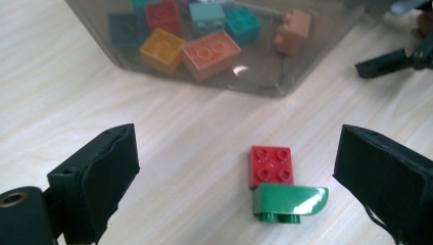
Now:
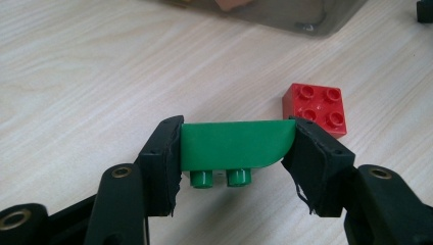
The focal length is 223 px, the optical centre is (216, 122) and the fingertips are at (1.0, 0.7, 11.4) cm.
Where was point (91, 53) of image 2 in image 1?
[94, 123]
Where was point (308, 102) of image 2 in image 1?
[263, 163]
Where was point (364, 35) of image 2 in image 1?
[316, 92]
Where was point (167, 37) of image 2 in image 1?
[155, 105]
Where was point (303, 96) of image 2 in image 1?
[259, 158]
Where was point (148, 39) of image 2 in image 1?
[139, 108]
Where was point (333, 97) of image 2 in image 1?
[282, 157]
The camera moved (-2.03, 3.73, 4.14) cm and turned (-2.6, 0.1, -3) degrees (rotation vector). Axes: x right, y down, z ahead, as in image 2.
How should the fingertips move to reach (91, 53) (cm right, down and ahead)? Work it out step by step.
Same point in image 1: (94, 123)
Lens distortion: small
With the camera's turn undone = (94, 123) rotated by (2.6, -0.1, 3) degrees = (94, 106)
Shift in y = 106 - 53 = 53 px
Pixels from centre = 106 - 122 = -16 px
Depth = (focal length * move down - pixels from centre * move ahead) / shift = (223 * 3.73 - (-16) * 4.14) / 53 = (831.79 - (-66.24)) / 53 = 898.03 / 53 = 16.9 cm
Right of the camera = (x - centre x) * depth / focal length = (91 - 216) * 16.9 / 223 = -9.5 cm
Down from the camera = (y - centre y) * depth / focal length = (53 - 122) * 16.9 / 223 = -5.2 cm
Offset = (right, down, depth) - fingertips = (-9.5, -5.2, 16.9) - (1.0, 0.7, 11.4) = (-10.5, -5.9, 5.5) cm
Between the fingers? no
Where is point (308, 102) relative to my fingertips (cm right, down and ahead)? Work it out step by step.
Same point in image 1: (263, 163)
Lens distortion: small
With the camera's turn undone = (263, 163) rotated by (2.6, -0.1, 3) degrees = (260, 155)
Shift in y = 155 - 102 = 53 px
Pixels from centre = 155 - 122 = 33 px
Depth = (focal length * move down - pixels from centre * move ahead) / shift = (223 * 3.73 - 33 * 4.14) / 53 = (831.79 - 136.62) / 53 = 695.17 / 53 = 13.1 cm
Right of the camera = (x - centre x) * depth / focal length = (308 - 216) * 13.1 / 223 = 5.4 cm
Down from the camera = (y - centre y) * depth / focal length = (102 - 122) * 13.1 / 223 = -1.2 cm
Offset = (right, down, depth) - fingertips = (5.4, -1.2, 13.1) - (1.0, 0.7, 11.4) = (4.4, -1.9, 1.7) cm
Between the fingers? no
